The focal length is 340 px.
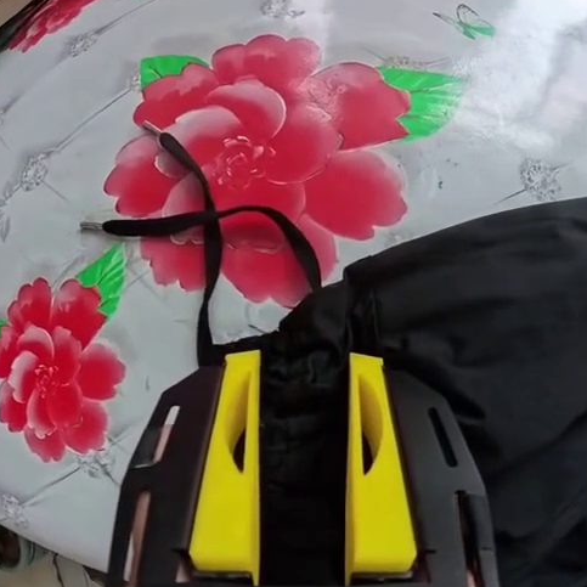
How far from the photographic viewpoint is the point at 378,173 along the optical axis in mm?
194

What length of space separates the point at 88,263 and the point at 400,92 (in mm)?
231

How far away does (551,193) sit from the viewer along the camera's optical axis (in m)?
0.186

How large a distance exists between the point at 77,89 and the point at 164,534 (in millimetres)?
323

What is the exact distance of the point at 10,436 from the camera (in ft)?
0.610

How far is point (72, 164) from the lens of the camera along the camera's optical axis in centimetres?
21.7

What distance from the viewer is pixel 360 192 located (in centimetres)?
19.3

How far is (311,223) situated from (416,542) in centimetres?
16.6

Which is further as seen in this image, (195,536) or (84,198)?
(84,198)

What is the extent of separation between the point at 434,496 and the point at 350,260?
0.139 meters

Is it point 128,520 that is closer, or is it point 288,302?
point 128,520

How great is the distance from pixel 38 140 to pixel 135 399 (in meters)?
0.230

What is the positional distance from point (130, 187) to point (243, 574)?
222 mm

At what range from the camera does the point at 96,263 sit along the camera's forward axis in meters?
0.203

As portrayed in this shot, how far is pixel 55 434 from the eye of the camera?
0.601 feet

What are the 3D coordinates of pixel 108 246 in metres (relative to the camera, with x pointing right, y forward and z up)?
(-0.119, 0.204, 0.034)

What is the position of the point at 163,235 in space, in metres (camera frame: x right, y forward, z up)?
(-0.078, 0.200, 0.037)

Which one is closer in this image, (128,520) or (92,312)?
(128,520)

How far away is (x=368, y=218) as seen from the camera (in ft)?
0.625

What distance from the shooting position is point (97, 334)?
0.640 feet

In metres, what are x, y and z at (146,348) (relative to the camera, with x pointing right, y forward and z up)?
(-0.088, 0.190, -0.030)
